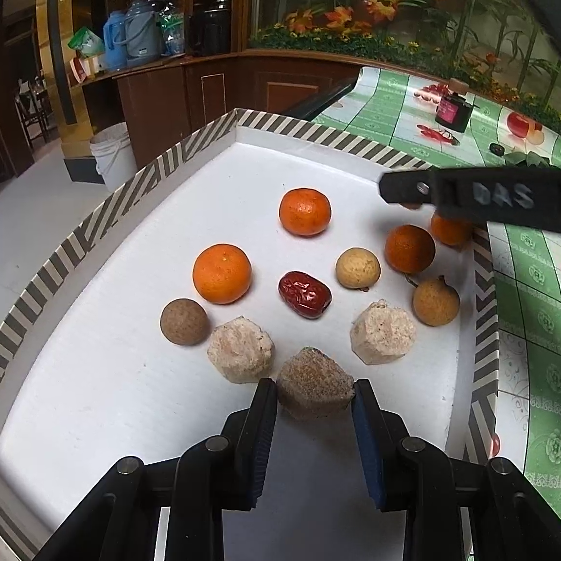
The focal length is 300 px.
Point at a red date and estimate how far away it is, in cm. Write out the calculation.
Pixel: (306, 295)
Endpoints: (281, 278), (325, 308)
Size in the image = sqrt((325 - 281)^2 + (308 - 278)^2) = 53 px
True size ≈ 2.7 cm
Distance from the camera = focal length * true size / size in the image = 300 * 2.7 / 53 = 15.3 cm
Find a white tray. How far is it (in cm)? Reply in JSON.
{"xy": [79, 382], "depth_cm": 11.5}
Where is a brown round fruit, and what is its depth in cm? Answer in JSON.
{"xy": [183, 319], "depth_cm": 12.6}
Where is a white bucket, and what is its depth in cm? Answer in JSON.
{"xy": [110, 146], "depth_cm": 115.2}
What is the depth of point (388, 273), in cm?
18.0
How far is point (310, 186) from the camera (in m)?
0.217
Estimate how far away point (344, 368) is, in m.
0.143
